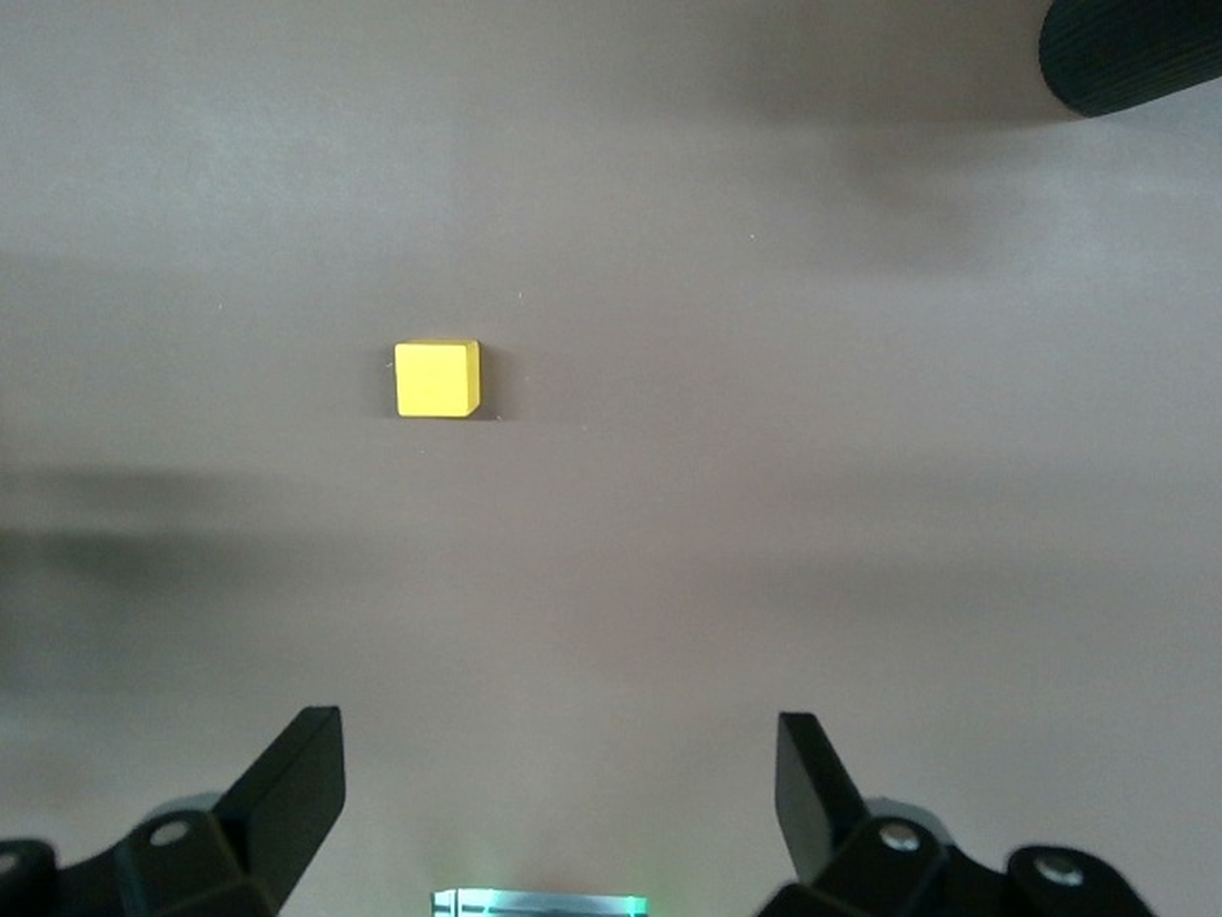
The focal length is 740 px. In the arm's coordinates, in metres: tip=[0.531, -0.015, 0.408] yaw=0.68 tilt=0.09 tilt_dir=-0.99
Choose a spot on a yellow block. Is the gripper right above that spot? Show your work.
Yellow block: at (434, 371)
Going straight down, the gripper lands at: (600, 428)
Gap right in the image ~ -0.112 m
Gap up in the image ~ 0.049 m
Image right, in the arm's axes = (cos(yaw), sin(yaw)) = (cos(0.68), sin(0.68)) = (0.778, 0.629)
Image up, in the arm's axes = (-sin(yaw), cos(yaw)) = (-0.629, 0.778)
Move = gap right * image right + gap up * image up = -0.112 * (0.778, 0.629) + 0.049 * (-0.629, 0.778) = (-0.118, -0.032) m
Goal = tip + move = (0.531, -0.015) + (-0.118, -0.032) = (0.413, -0.047) m
Distance to move = sqrt((-0.118)**2 + (-0.032)**2) = 0.122 m
Lined up (within 0.02 m)? 0.122 >= 0.02, so no
